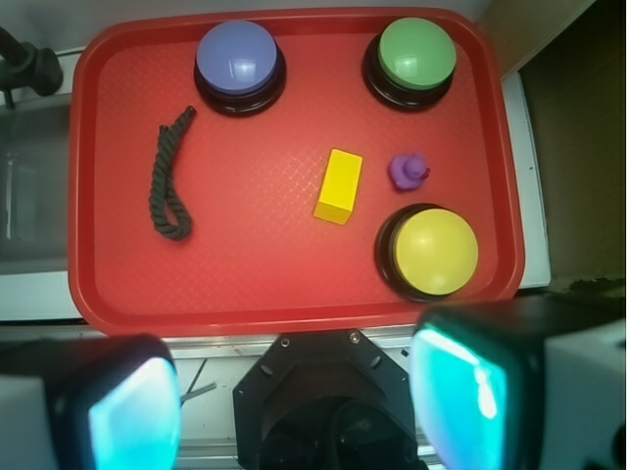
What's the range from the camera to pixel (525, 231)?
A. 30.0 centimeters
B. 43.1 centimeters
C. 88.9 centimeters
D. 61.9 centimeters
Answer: A
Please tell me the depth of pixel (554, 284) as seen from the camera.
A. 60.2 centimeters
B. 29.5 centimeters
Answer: B
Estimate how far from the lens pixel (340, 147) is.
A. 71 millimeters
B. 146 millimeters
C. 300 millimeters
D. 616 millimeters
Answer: C
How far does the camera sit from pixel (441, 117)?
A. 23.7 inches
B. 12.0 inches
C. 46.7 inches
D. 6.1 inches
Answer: B
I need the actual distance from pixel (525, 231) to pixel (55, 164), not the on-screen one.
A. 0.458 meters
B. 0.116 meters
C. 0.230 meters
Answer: A
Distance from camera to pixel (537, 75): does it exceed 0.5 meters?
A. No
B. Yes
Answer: A
